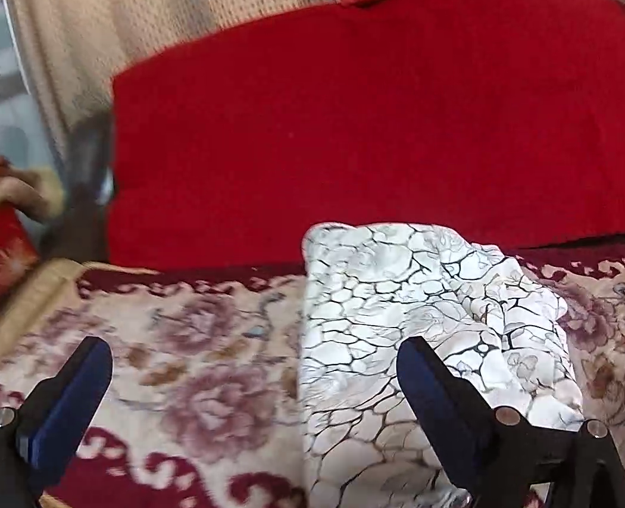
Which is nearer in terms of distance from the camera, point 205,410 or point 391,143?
point 205,410

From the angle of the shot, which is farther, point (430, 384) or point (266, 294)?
point (266, 294)

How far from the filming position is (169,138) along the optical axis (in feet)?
2.55

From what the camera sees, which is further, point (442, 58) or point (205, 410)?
point (442, 58)

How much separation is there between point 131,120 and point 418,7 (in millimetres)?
741

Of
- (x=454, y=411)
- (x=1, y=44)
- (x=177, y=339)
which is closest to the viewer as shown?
(x=454, y=411)

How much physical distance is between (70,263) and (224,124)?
50.3 cm

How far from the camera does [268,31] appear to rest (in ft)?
2.32

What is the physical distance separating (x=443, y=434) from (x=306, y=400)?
0.27m

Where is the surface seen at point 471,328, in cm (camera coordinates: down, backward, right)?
(6.7, -30.6, 14.5)

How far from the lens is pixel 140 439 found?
1.175 ft

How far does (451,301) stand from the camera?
1.186 feet

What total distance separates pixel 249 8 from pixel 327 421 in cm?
101.3

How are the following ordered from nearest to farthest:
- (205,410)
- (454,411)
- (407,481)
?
(454,411), (407,481), (205,410)

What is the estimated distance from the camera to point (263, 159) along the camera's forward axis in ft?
2.34

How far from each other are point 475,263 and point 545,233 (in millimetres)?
285

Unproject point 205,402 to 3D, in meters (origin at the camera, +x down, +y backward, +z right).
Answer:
(0.181, -0.402, -0.124)

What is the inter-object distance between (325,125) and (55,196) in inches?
29.43

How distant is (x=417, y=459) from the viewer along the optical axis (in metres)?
0.22

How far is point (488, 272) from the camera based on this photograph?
0.38 m

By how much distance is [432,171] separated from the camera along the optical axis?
626mm

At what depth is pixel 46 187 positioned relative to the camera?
80.3 cm

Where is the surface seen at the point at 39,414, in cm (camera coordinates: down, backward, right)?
(3.9, -6.1, -6.1)
